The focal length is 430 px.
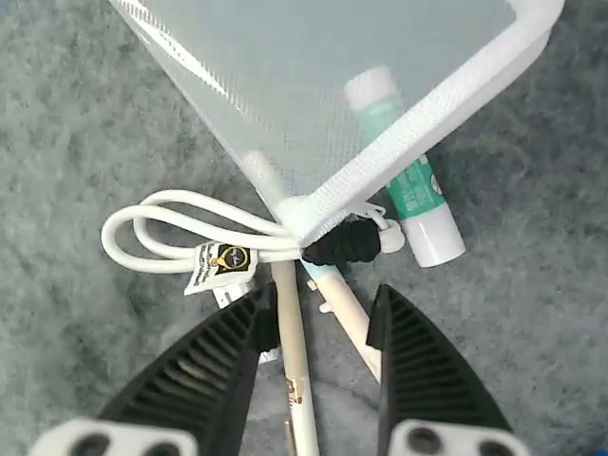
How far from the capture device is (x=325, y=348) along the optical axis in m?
0.20

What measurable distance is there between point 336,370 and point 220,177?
107 mm

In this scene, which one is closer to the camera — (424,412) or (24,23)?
(424,412)

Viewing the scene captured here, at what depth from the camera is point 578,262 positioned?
0.18 meters

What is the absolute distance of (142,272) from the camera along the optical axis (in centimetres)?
20.2

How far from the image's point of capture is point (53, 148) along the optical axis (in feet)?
0.72

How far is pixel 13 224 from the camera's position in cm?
23.3

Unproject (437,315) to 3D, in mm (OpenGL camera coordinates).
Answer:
(56, -39, -193)

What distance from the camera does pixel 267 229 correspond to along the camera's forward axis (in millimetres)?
189

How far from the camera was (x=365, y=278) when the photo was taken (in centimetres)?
19.6

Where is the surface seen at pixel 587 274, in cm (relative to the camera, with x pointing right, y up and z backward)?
(11.5, -1.9, -18.0)

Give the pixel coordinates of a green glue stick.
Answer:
[408, 176]

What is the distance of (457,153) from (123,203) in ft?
0.53

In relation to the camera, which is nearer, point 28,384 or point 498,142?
point 498,142

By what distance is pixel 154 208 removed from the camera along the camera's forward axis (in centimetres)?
19.3

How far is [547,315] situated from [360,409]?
94 mm

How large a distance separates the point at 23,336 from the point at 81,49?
6.18 inches

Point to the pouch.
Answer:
(361, 85)

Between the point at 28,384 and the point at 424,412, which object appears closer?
the point at 424,412
